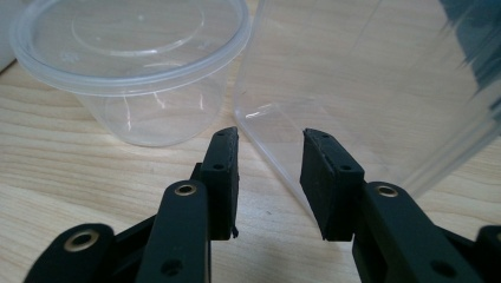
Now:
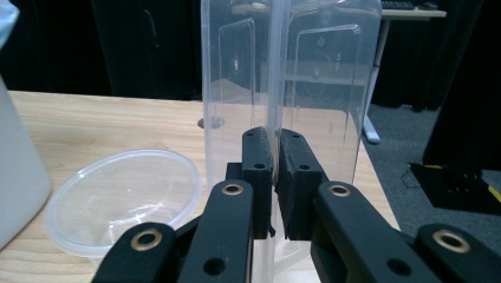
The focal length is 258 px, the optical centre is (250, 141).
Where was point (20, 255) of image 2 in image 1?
[0, 101]
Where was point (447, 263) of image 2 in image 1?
on the gripper
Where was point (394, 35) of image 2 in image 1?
out of view
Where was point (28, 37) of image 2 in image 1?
out of view
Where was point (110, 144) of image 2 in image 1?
out of view
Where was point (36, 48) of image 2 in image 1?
out of view
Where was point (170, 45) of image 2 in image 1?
out of view
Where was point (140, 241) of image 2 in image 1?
on the gripper
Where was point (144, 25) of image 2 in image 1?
out of view
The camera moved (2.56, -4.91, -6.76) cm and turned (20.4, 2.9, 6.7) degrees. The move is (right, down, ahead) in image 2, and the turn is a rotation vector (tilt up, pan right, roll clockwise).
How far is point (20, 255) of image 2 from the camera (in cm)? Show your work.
Match in image 1: (0, 101)
Lens distortion: small
With the camera's turn undone = (0, 101) rotated by (-20.4, -2.9, -6.7) degrees = (-32, 227)
Disparity in x = -32 - 20 = -52 px
Pixels from centre = -32 - 250 = -282 px
Depth = (focal length * move right - pixels from centre * move ahead) / disparity = (258 * 2.56 - (-282) * (-6.76)) / (-52) = (660.48 - 1906.32) / (-52) = -1245.84 / (-52) = 24.0 cm
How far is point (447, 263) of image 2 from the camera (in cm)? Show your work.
Match in image 1: it moves with the camera, so can't triangulate
Depth by eye: about 4.9 cm
